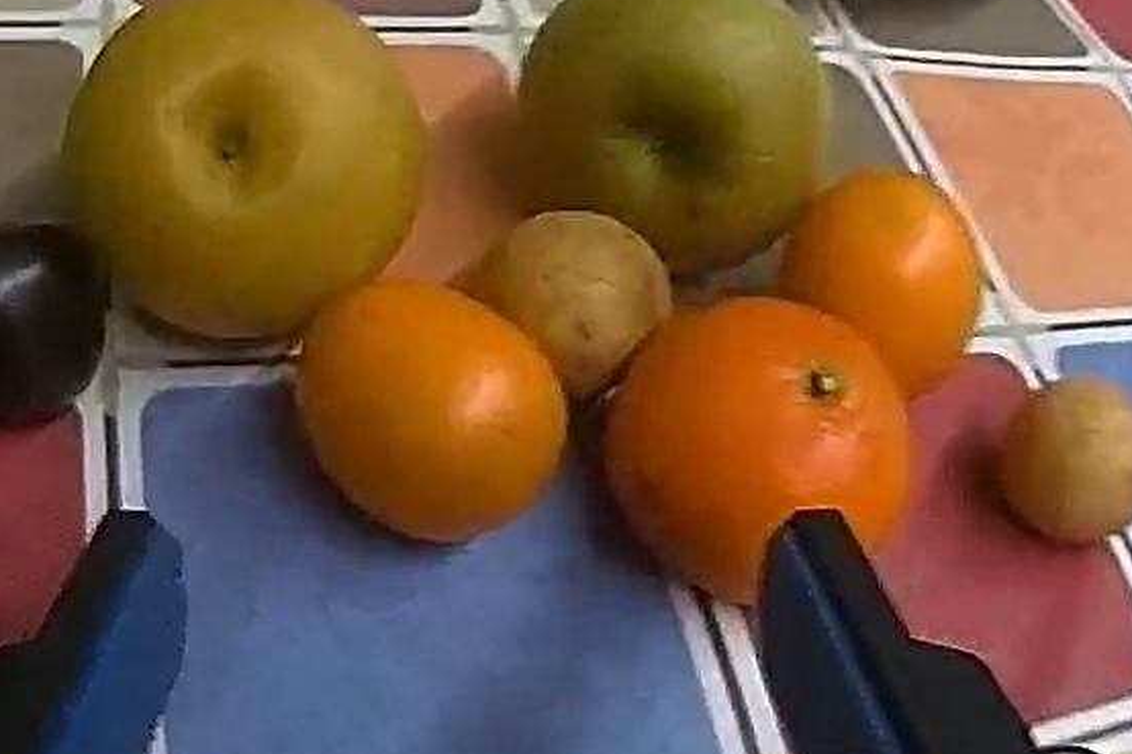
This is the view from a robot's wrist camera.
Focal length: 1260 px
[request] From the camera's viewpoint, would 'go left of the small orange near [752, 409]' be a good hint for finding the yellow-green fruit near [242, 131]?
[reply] yes
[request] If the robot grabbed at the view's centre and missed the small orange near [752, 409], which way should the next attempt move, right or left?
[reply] right
